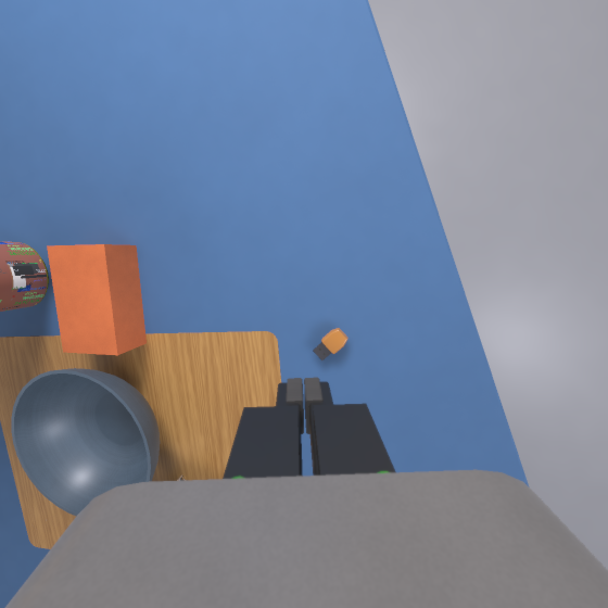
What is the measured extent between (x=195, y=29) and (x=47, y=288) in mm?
272

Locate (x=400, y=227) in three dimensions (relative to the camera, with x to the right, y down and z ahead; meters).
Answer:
(0.074, -0.059, 0.235)

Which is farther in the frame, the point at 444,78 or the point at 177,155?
the point at 444,78

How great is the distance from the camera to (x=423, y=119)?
802mm

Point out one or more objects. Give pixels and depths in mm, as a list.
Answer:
- block (98, 298): 257 mm
- bowl (84, 435): 320 mm
- plug (330, 343): 251 mm

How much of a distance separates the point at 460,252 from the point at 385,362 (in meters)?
0.711

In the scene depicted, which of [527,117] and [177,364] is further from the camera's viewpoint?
[527,117]

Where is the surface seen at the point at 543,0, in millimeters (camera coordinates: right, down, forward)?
(561, -711, 714)

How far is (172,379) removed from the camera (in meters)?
0.298

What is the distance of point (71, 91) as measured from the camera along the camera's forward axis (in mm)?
270

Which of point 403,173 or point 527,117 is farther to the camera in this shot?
point 527,117

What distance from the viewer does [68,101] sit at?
0.272 m

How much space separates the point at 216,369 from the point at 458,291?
0.722ft

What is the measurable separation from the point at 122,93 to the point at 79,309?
0.189 metres

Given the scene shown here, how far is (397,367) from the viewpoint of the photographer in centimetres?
25.4

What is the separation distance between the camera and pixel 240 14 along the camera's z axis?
233mm

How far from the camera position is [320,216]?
0.806 ft

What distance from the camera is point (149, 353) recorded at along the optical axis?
0.980 ft
